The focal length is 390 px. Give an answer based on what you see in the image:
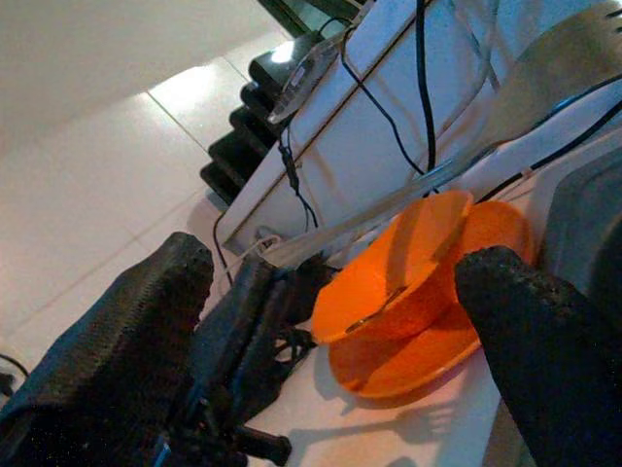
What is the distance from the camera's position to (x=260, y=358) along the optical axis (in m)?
0.168

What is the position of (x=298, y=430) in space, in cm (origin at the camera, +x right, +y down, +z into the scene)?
(-1.0, 19.1, 36.5)

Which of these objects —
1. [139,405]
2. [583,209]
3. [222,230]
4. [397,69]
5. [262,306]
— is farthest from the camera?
[222,230]

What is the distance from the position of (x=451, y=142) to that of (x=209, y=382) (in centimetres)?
37.1

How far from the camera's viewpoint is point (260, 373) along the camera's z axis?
0.559 ft

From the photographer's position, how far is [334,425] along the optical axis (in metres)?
0.320

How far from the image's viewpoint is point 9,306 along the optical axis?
2.079ft

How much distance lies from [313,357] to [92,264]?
19.28 inches

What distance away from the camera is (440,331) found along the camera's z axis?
293 mm

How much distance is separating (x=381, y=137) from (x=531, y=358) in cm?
42.0

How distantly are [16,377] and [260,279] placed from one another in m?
0.646

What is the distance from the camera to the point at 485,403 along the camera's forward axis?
0.701 feet

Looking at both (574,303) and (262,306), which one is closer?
(574,303)

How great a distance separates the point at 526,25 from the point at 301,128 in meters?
0.285

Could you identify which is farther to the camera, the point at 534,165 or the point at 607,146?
the point at 534,165

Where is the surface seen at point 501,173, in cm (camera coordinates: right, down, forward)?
(20.6, -6.0, 41.1)

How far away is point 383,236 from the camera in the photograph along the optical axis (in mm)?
430

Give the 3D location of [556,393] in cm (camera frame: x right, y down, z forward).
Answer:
(4.3, 2.9, 6.7)

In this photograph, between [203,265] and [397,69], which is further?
[397,69]

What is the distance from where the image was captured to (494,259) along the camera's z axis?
8.8cm

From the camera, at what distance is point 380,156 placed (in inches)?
19.11

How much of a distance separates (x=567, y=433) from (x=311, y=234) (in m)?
0.130

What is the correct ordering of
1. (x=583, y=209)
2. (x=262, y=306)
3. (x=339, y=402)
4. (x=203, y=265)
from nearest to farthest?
1. (x=203, y=265)
2. (x=262, y=306)
3. (x=583, y=209)
4. (x=339, y=402)
